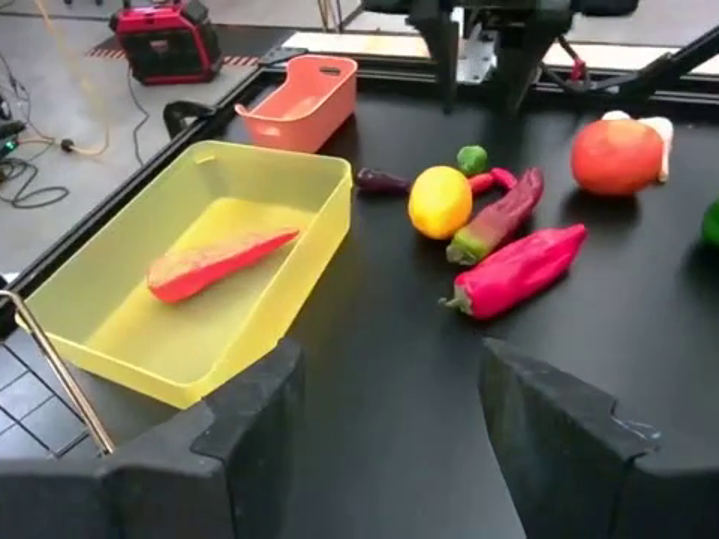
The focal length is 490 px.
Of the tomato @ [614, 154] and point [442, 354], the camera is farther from the tomato @ [614, 154].
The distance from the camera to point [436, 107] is 62.4cm.
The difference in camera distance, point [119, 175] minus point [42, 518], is 223.3cm.
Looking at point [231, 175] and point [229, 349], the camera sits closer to point [229, 349].
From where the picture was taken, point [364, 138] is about 59.3cm away.
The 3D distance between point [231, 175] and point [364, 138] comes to 17.2cm.
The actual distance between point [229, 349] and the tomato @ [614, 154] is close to 36.7cm.
